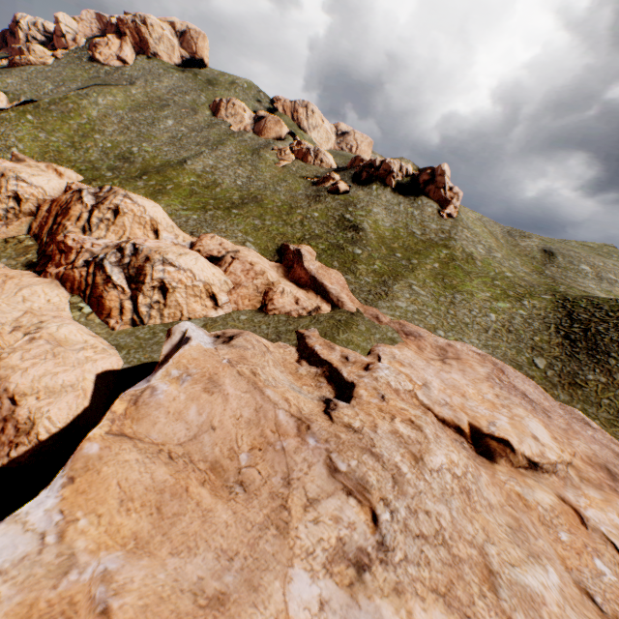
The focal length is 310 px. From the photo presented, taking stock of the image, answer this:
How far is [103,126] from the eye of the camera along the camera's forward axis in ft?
232

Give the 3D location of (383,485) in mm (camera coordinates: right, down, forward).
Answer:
(3418, 8109, 14297)

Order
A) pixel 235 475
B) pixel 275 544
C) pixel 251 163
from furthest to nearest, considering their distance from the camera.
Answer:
pixel 251 163, pixel 235 475, pixel 275 544

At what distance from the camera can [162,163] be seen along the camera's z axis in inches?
2579

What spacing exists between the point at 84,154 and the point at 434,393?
260 ft

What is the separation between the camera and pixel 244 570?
10727 millimetres

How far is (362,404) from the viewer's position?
1941cm

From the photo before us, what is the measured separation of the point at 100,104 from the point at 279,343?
82.9 meters

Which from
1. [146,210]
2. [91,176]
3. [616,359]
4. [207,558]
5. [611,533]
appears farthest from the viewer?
[91,176]

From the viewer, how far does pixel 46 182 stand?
45156mm

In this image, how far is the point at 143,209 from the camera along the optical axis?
4106 centimetres

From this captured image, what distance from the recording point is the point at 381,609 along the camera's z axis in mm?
10609

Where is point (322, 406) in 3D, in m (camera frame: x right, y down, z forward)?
(0.80, 5.95, 18.95)

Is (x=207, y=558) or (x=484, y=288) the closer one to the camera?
(x=207, y=558)

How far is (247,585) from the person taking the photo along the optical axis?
10266 millimetres

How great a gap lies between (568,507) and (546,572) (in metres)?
5.67

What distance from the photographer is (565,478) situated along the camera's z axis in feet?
66.1

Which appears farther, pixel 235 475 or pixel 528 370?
pixel 528 370

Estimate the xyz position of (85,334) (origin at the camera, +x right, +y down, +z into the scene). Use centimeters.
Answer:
(-1890, 208, 2612)

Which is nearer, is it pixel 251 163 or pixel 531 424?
pixel 531 424

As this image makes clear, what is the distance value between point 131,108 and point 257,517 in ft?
324

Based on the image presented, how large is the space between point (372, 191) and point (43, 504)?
6628 centimetres

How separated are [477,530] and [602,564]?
748 centimetres
